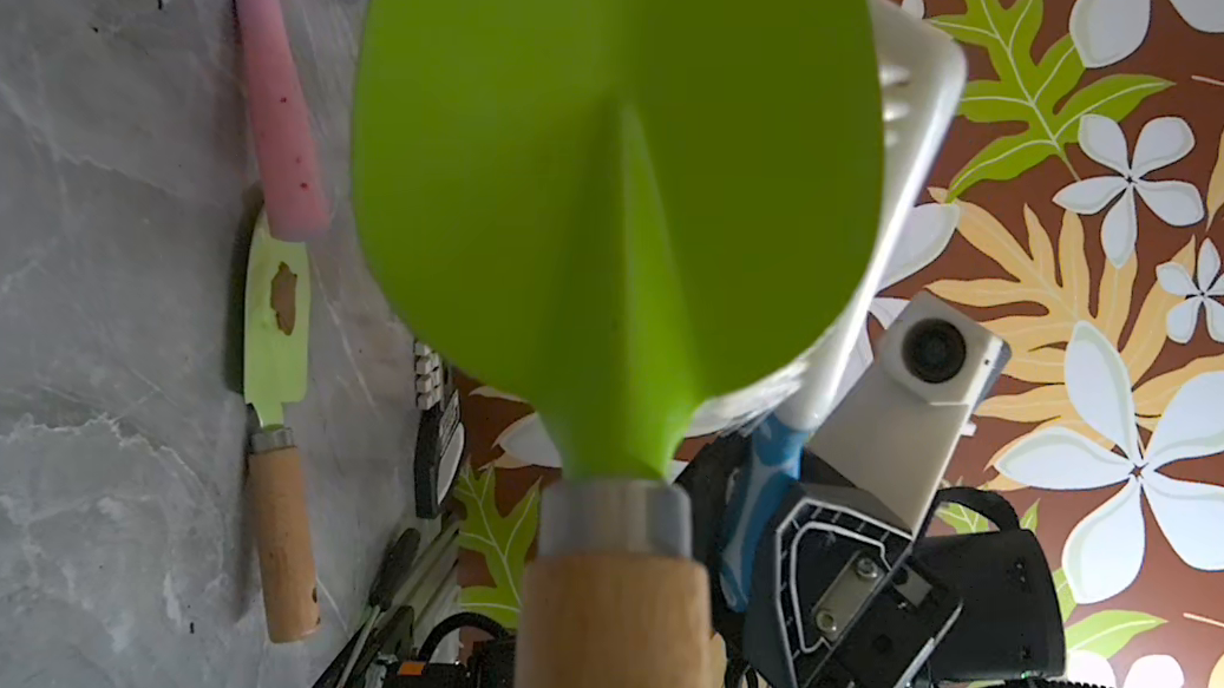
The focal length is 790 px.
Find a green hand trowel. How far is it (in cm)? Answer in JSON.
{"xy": [614, 125], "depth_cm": 10.4}
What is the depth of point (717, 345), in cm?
10.2
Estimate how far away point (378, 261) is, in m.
0.104
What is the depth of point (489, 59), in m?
0.105
